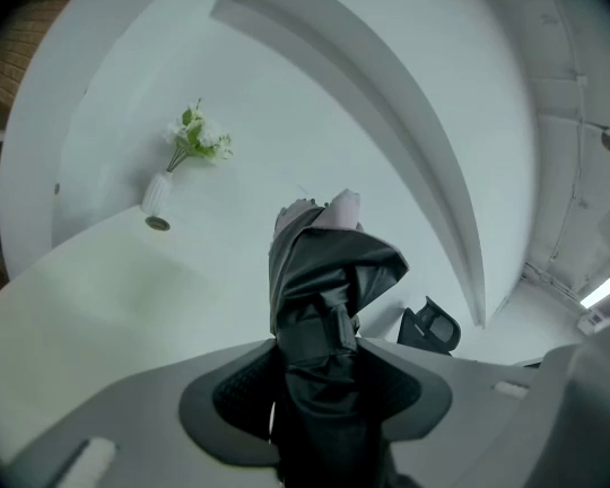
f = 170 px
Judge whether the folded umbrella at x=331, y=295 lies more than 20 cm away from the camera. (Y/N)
N
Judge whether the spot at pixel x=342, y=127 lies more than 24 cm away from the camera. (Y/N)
Y
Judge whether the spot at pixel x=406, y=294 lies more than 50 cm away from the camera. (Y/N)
Y
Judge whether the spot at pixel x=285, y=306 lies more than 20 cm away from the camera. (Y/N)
N
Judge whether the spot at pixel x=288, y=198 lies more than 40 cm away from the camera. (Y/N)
Y
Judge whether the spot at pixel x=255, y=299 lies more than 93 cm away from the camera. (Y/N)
N
